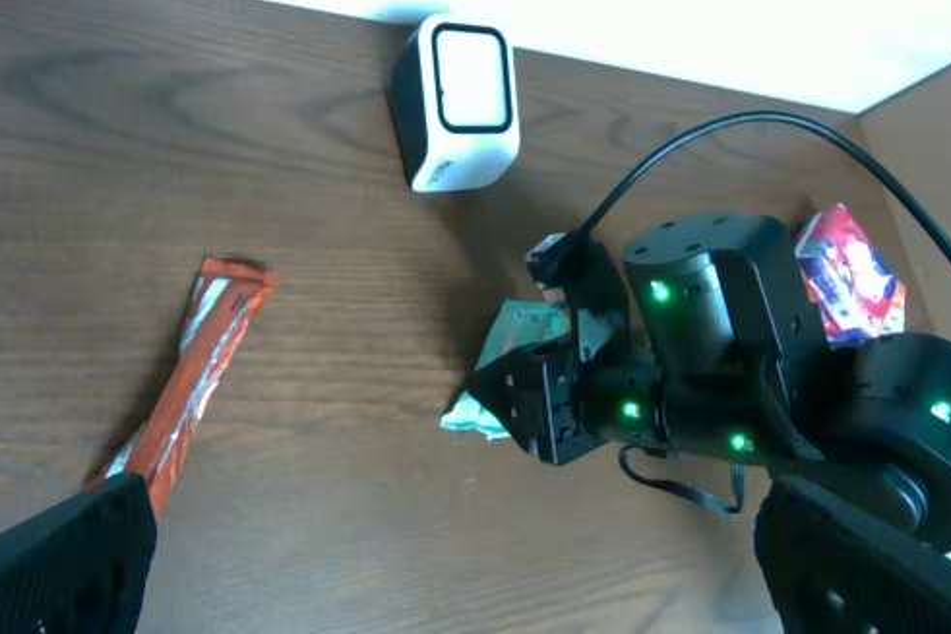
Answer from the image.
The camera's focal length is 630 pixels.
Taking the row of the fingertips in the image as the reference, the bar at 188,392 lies above it.
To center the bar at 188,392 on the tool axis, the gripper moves 15.4 cm left and 14.4 cm down.
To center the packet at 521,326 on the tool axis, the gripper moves 5.2 cm right and 17.1 cm down.
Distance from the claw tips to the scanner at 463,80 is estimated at 44.0 cm.
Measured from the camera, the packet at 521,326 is 48.8 cm away.
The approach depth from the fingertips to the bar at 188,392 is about 22.9 cm.
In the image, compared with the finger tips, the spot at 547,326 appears higher.
